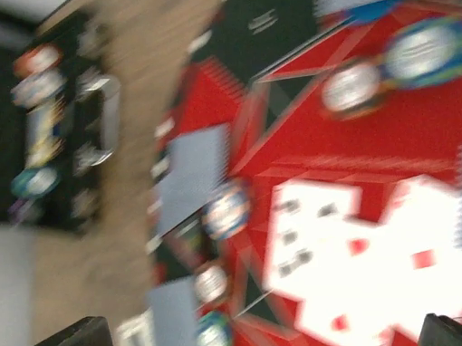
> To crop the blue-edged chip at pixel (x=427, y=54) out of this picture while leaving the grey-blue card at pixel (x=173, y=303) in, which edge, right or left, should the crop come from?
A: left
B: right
B
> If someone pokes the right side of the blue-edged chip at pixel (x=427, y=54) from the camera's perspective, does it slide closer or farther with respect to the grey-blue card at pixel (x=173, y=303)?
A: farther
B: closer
B
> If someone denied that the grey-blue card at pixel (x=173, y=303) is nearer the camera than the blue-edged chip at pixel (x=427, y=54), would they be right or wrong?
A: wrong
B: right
B
